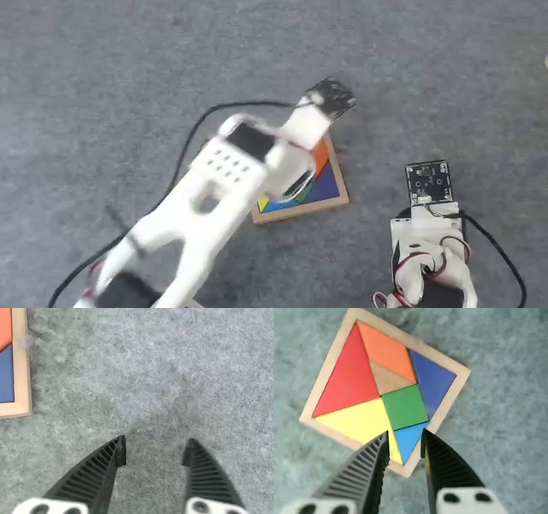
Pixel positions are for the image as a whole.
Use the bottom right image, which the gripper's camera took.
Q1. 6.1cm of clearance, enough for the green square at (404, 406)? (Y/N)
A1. Y

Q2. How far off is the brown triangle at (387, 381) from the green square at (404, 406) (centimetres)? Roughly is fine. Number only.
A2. 3

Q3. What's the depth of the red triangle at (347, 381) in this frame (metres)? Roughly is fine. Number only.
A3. 0.16

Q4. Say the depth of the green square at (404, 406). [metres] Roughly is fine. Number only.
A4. 0.17

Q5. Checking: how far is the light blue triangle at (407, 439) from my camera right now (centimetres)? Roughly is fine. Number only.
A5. 17

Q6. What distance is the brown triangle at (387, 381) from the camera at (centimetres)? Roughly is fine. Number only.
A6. 16

